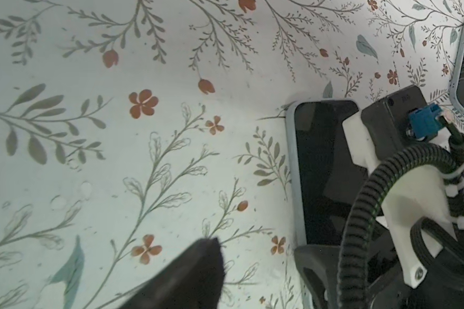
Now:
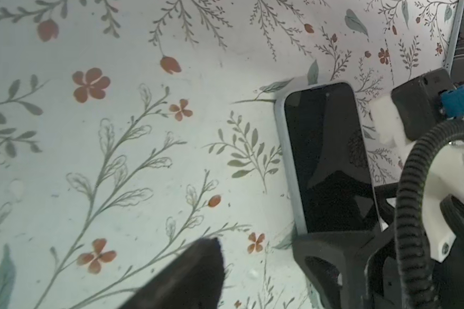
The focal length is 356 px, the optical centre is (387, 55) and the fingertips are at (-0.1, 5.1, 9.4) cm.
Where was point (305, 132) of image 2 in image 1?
[315, 146]
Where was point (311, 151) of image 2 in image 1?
[322, 163]
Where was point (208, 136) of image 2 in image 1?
[237, 148]
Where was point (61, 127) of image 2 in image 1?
[119, 139]
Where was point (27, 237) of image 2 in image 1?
[93, 230]
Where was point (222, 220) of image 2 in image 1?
[249, 223]
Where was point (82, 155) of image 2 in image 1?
[136, 162]
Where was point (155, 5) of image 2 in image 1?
[194, 35]
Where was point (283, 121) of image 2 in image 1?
[293, 135]
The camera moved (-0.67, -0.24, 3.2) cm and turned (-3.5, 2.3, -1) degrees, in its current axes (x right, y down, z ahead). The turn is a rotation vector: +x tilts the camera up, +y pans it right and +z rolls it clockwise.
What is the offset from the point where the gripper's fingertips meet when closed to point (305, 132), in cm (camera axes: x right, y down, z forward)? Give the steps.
In image 1: (315, 146)
Lens distortion: small, but non-square pixels can throw off triangulation
Depth by eye ≈ 26.5 cm
Right of the camera ≈ -6.1 cm
Down from the camera ≈ 5.4 cm
From the fingertips = (right, down, depth) - fingertips = (-6.1, 5.4, 26.5) - (-0.1, 5.1, 9.4) = (-6.0, 0.3, 17.1) cm
Would the fingertips close on that exact spot? no
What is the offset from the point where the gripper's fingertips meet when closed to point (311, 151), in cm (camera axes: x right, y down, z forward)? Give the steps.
In image 1: (322, 163)
Lens distortion: small, but non-square pixels can throw off triangulation
Depth by eye ≈ 26.5 cm
Right of the camera ≈ -5.7 cm
Down from the camera ≈ 6.7 cm
From the fingertips = (right, down, depth) - fingertips = (-5.7, 6.7, 26.5) - (-0.1, 5.1, 9.4) = (-5.6, 1.6, 17.1) cm
Would the fingertips close on that exact spot? no
